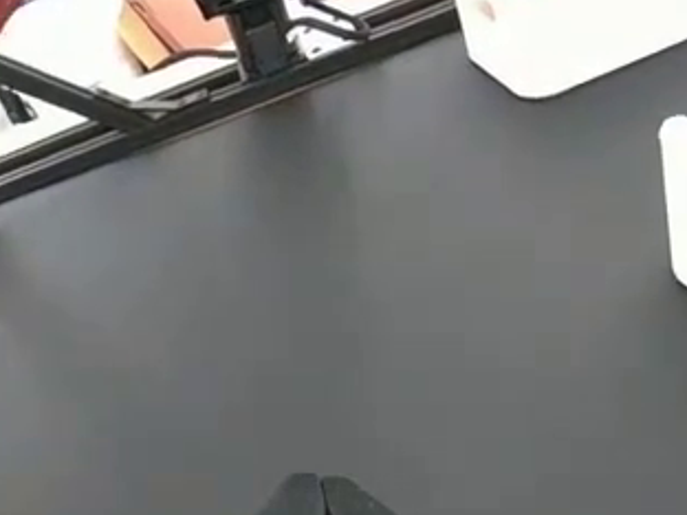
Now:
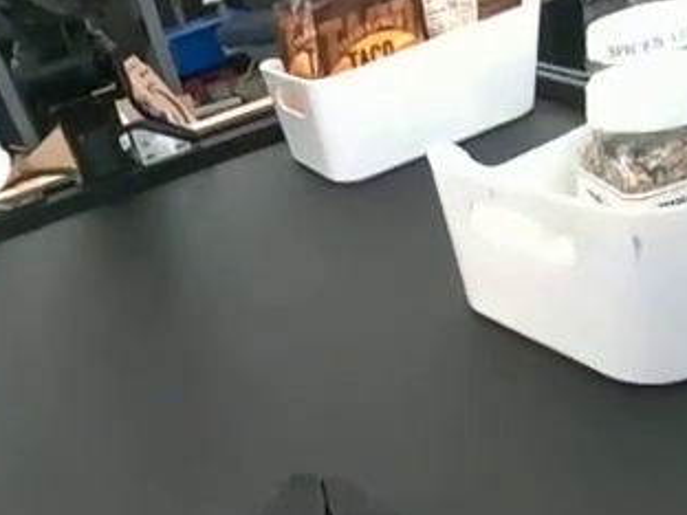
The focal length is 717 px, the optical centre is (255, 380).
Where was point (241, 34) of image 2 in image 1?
out of view
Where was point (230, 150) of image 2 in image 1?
[402, 41]
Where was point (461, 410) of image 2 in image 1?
[662, 392]
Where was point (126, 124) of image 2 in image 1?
[294, 19]
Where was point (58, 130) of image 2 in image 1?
[225, 25]
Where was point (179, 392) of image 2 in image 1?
[380, 340]
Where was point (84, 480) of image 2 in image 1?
[303, 424]
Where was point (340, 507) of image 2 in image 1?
on the gripper
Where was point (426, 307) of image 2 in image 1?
[625, 268]
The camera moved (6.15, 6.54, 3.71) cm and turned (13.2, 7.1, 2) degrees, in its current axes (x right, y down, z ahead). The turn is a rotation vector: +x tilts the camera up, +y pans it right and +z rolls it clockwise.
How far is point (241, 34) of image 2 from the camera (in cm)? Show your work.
Match in image 1: out of view, so can't triangulate
Estimated depth ≈ 387.3 cm
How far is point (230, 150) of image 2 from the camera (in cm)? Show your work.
Match in image 1: (402, 41)
Lens distortion: small
Corrected for the turn = (402, 41) rotated by (-13.2, -7.1, -2) degrees = (295, 227)
Shift in y = 227 - 150 = 77 px
Pixels from centre = 227 - 380 = -153 px
Depth = (focal length * move down - pixels from centre * move ahead) / shift = (717 * 6.54 - (-153) * 3.71) / 77 = (4689.18 - (-567.63)) / 77 = 5256.81 / 77 = 68.3 cm
